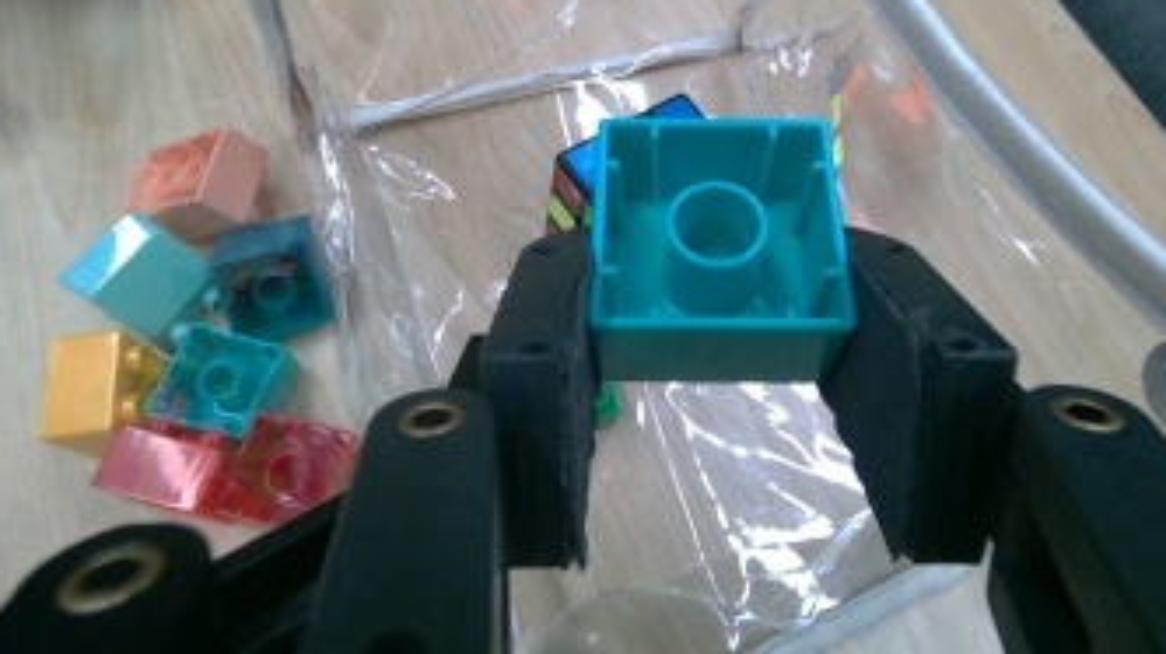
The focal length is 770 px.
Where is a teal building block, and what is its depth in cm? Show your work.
Location: (138, 274)
Edges: (116, 317), (171, 236)
Size in the image = sqrt((171 - 116)^2 + (317 - 236)^2) = 98 px
Actual size: about 3.0 cm
Distance from the camera = focal length * actual size / size in the image = 770 * 3.0 / 98 = 23.6 cm
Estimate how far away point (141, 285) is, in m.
0.246
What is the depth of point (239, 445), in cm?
23.3
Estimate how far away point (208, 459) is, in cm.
22.1
